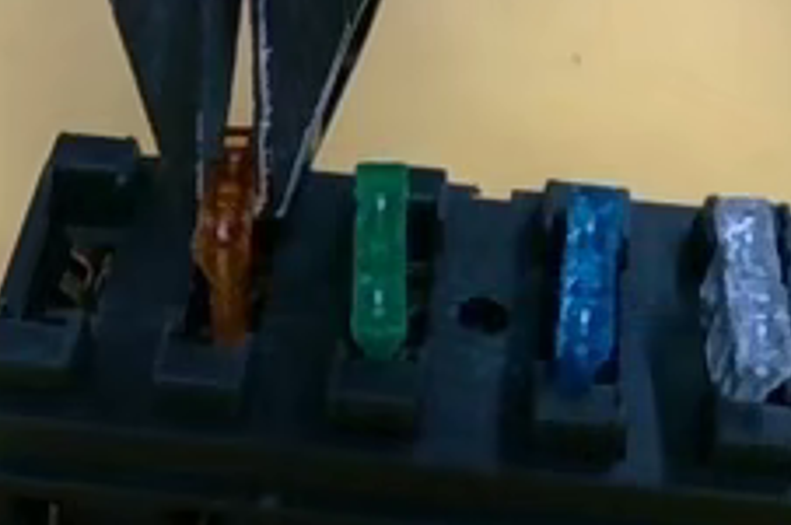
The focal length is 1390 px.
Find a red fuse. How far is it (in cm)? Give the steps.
Location: (225, 208)
Endpoints: (218, 344), (230, 131)
Size in pixels = √((230 − 218)² + (344 − 131)²) = 213 px
True size ≈ 1.9 cm
Distance from the camera = focal length × true size / size in pixels = 1390 × 1.9 / 213 = 12.4 cm
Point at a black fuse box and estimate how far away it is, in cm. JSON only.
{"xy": [281, 505], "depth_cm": 12.2}
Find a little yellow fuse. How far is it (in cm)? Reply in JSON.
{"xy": [383, 183], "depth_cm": 12.6}
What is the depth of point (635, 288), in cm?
13.0
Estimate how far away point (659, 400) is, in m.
0.123
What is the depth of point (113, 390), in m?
0.122
